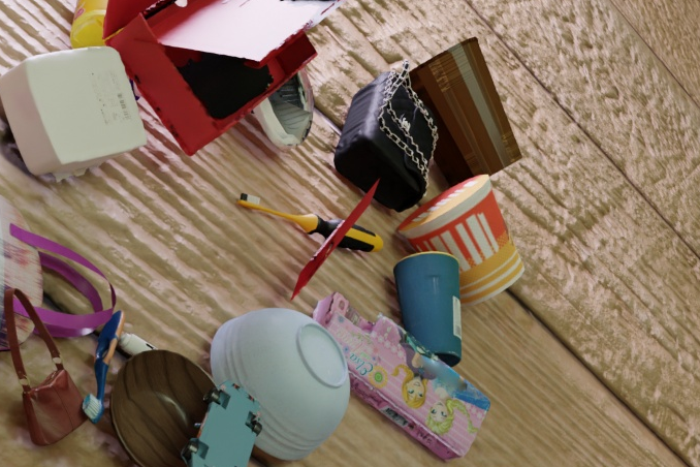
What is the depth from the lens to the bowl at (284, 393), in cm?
88.5
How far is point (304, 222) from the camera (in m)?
1.032
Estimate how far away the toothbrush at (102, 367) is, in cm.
78.1
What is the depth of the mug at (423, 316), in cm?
109.1
